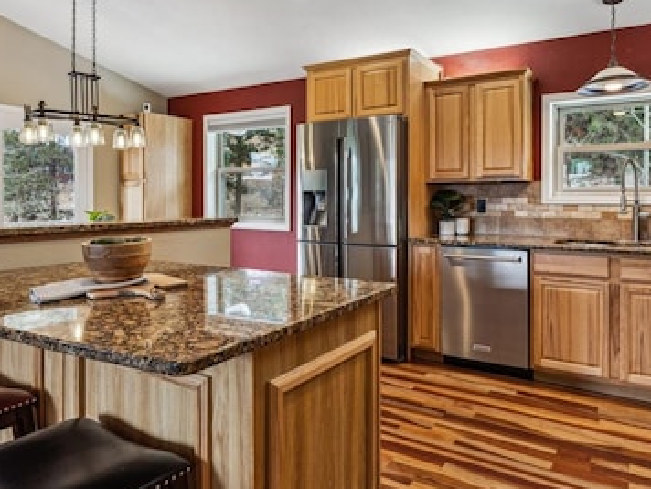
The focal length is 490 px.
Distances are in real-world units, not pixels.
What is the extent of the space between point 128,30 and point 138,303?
3769mm

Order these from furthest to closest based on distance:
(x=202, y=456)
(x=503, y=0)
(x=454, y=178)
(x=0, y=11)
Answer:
(x=0, y=11)
(x=454, y=178)
(x=503, y=0)
(x=202, y=456)

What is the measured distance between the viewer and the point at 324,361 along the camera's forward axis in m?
1.42

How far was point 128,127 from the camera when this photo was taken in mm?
3424

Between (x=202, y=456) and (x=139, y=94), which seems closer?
(x=202, y=456)

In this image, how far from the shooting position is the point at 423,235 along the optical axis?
12.3 ft

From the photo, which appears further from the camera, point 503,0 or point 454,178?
point 454,178

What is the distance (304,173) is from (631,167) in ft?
8.03

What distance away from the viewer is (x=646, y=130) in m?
3.19

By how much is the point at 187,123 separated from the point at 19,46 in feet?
5.56

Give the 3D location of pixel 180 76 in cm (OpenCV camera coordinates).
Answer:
(-156, -185, 533)

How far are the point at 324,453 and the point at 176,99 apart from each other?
210 inches

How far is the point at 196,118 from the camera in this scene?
576cm

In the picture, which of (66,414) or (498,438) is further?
(498,438)

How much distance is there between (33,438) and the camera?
135 cm

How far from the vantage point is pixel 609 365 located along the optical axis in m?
2.85

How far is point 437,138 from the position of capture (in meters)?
3.69

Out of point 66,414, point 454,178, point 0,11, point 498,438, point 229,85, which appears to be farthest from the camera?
point 229,85

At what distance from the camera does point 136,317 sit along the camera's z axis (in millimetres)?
1380

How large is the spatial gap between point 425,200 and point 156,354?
9.92ft

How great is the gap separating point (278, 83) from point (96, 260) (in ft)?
12.4

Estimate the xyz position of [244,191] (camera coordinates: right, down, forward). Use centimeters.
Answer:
(-89, -62, 558)

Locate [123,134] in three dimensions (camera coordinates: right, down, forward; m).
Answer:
(-1.35, -0.76, 3.39)
